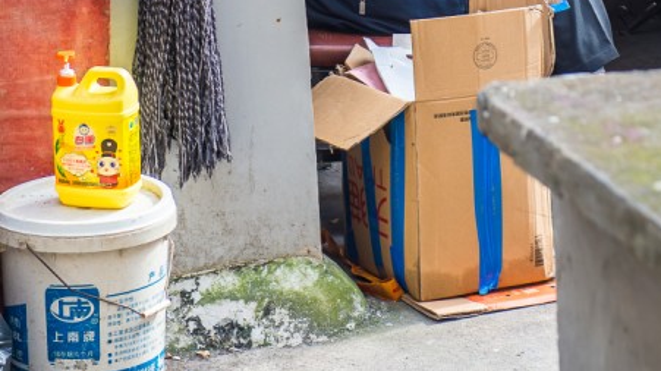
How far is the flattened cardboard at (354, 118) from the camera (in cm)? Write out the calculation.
Edges: (312, 102), (408, 102)
Physical size ≈ 28.5 cm
Size in the image = 408 - 312 = 96 px
Focal length ≈ 3320 px
Distance from the camera = focal length × physical size / size in the image = 3320 × 28.5 / 96 = 985.6 cm
